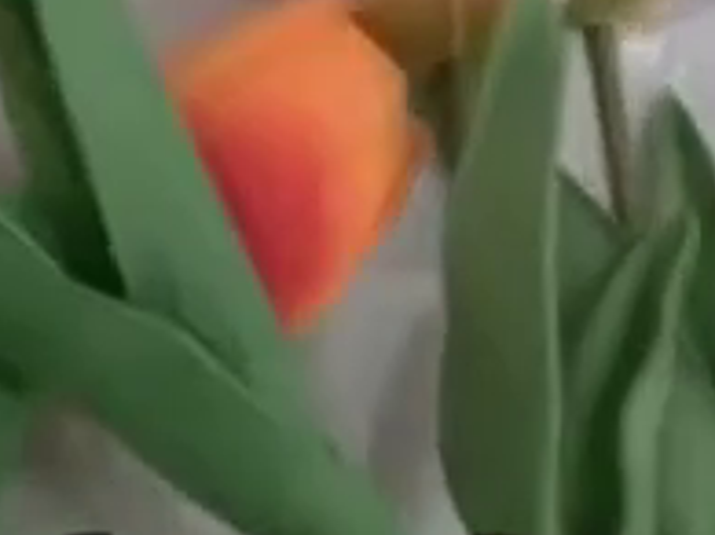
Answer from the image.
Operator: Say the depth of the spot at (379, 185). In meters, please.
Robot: 0.14 meters
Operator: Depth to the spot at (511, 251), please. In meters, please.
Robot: 0.15 meters
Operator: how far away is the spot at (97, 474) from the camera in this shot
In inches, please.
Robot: 5 inches
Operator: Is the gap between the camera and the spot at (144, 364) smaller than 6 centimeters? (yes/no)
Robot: no
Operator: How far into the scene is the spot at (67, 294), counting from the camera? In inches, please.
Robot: 4 inches
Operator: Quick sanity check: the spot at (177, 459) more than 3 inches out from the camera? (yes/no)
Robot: yes
